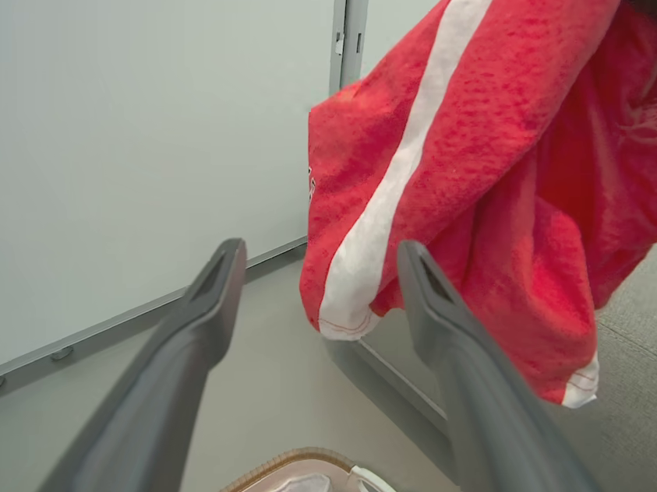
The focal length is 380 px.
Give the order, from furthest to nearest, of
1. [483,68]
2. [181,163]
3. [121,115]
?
[181,163] → [121,115] → [483,68]

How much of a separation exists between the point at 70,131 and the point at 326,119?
1.330ft

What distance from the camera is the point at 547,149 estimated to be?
6.57 inches

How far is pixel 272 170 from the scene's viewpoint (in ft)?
2.316

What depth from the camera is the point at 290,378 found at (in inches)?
25.37

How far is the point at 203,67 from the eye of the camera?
527mm

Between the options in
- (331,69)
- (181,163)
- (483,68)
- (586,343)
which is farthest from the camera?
(331,69)

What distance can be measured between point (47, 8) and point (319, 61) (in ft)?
1.372

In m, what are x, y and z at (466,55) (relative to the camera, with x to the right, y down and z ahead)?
(0.054, -0.074, 0.143)

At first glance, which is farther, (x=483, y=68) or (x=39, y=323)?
(x=39, y=323)

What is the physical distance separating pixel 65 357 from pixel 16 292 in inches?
7.62

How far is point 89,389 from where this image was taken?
592 mm

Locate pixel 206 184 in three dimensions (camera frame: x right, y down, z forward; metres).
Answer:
(-0.203, -0.105, 0.623)

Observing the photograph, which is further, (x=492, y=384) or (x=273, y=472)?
(x=273, y=472)

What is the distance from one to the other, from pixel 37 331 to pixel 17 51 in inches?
15.34

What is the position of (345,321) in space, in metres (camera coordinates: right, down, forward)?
(0.009, 0.038, 0.192)

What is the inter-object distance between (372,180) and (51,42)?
0.435 m

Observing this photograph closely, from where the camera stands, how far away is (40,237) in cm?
48.3

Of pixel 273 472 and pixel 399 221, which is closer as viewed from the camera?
pixel 399 221

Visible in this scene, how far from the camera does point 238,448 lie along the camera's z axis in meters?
0.543

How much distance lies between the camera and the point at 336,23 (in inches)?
25.80

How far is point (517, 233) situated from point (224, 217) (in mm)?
584

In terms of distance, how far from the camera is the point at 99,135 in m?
0.475
